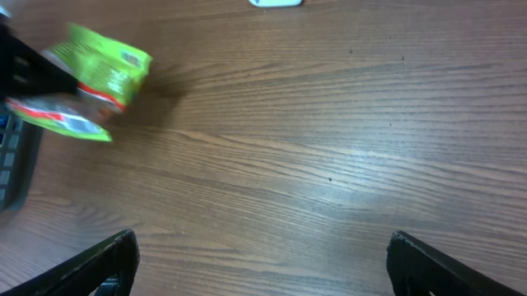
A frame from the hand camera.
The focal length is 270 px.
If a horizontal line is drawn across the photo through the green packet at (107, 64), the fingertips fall below it.
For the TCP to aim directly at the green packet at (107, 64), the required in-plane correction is 220 mm left and 21 mm up.
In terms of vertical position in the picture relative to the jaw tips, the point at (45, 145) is further up.
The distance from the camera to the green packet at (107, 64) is 376 mm.
